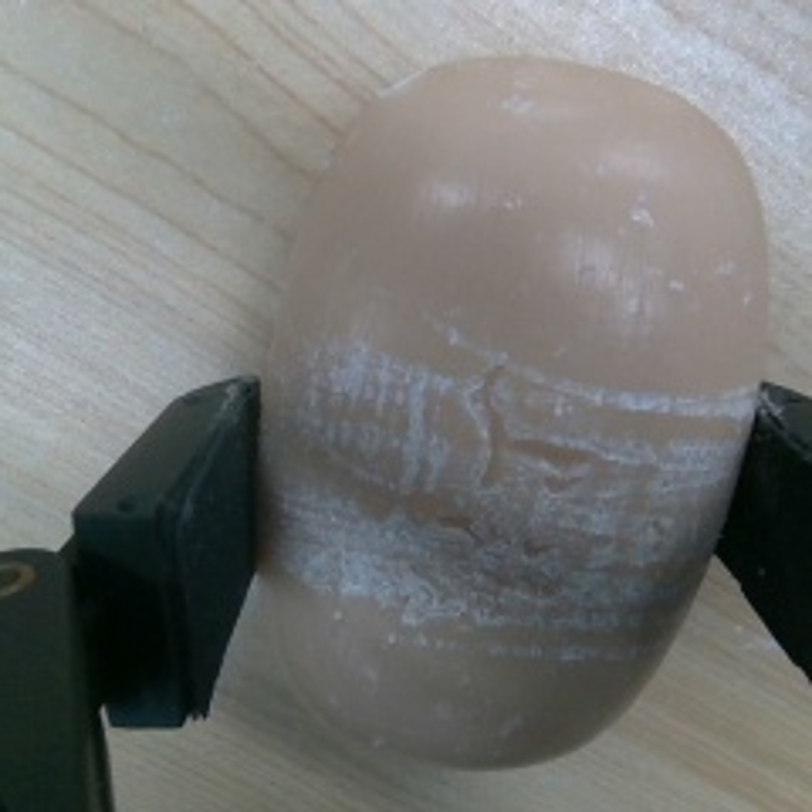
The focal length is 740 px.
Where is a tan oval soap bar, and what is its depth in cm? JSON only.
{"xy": [512, 377], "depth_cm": 7.0}
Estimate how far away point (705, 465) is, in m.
0.08
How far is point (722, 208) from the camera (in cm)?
7.3
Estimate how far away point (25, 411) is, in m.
0.11
